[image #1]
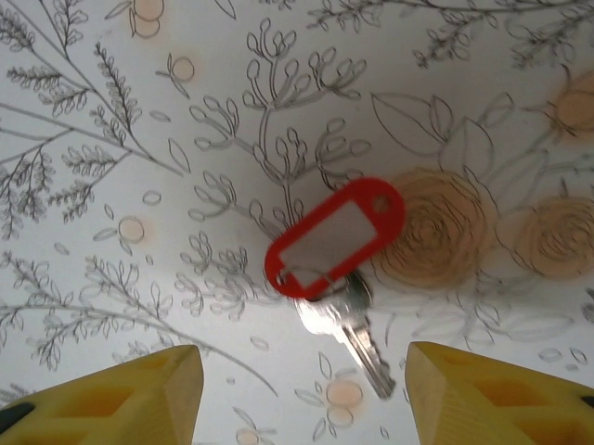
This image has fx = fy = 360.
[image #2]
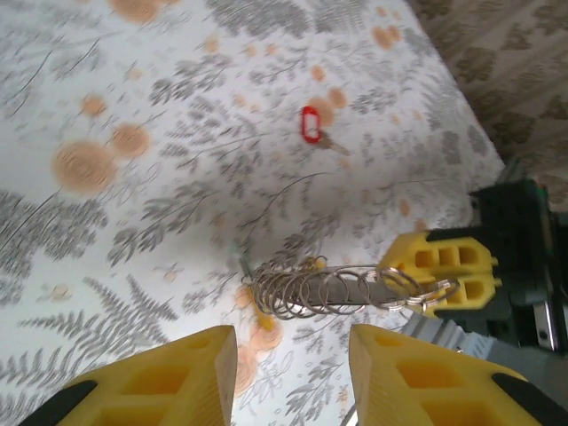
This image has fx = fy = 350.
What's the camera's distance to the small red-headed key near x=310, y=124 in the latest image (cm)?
39.3
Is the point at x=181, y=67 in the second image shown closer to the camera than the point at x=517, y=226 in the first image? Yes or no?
No.
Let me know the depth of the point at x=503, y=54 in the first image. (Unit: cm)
10.0
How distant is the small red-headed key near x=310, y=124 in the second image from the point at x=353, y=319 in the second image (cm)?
21.7
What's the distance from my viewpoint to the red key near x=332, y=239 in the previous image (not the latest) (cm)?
11.4
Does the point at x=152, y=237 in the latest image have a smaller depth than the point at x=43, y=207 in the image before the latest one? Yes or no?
No.
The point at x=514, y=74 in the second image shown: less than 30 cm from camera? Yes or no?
No.
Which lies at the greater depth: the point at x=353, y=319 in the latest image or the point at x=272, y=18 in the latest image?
point at x=272, y=18 in the latest image
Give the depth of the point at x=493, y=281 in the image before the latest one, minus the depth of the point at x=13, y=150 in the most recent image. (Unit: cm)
-12.4
